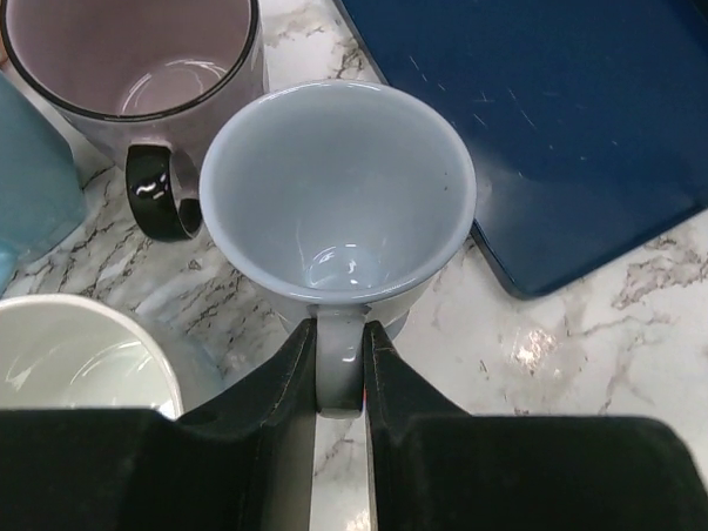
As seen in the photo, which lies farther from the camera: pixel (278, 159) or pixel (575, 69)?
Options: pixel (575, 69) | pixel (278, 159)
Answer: pixel (575, 69)
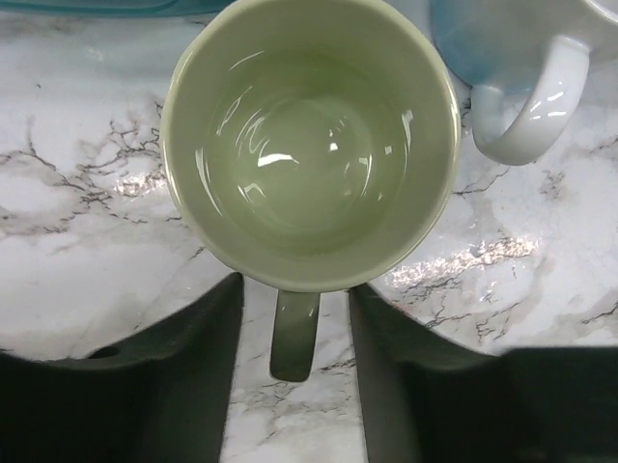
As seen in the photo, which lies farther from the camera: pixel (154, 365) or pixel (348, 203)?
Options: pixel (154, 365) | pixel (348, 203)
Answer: pixel (348, 203)
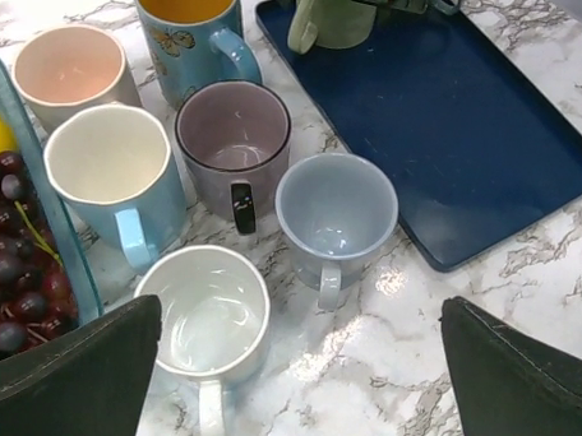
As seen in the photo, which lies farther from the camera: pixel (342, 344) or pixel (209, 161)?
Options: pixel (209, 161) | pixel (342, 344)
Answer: pixel (209, 161)
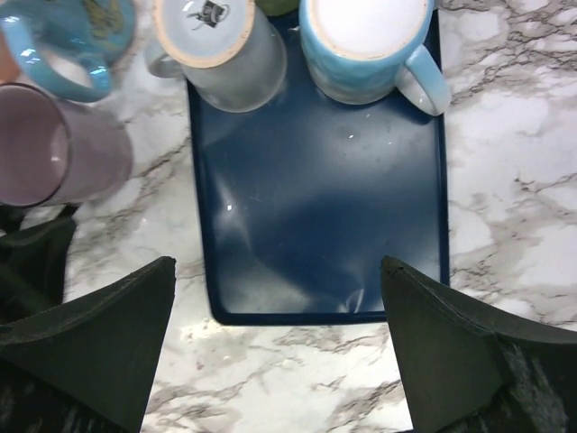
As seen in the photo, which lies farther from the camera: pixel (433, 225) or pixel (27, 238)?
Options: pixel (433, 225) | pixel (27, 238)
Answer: pixel (433, 225)
